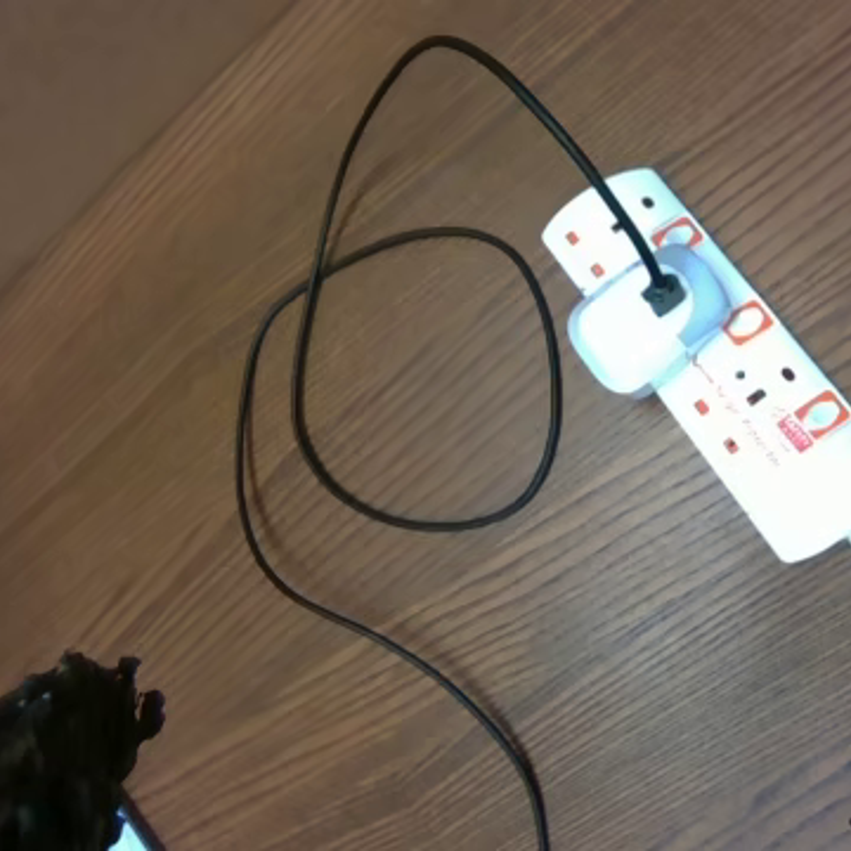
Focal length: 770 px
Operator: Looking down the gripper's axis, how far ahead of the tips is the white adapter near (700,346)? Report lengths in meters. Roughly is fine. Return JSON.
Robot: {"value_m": 0.26}
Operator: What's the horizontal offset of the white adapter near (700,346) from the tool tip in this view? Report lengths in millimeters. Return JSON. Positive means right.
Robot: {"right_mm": 86}
